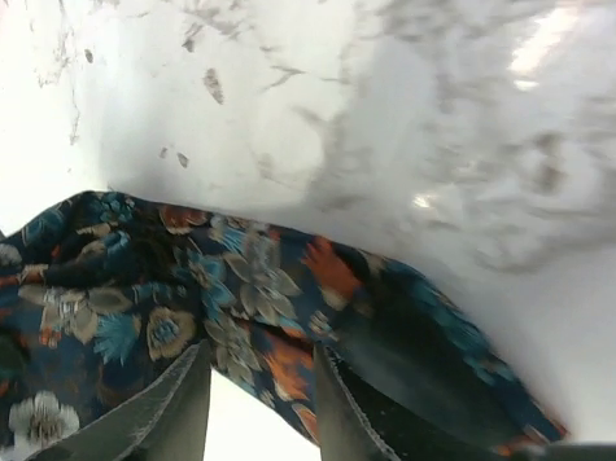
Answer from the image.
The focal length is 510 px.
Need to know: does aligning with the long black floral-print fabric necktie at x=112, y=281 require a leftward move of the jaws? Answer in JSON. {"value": true}
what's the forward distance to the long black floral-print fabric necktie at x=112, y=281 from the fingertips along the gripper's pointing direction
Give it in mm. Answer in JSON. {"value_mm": 37}
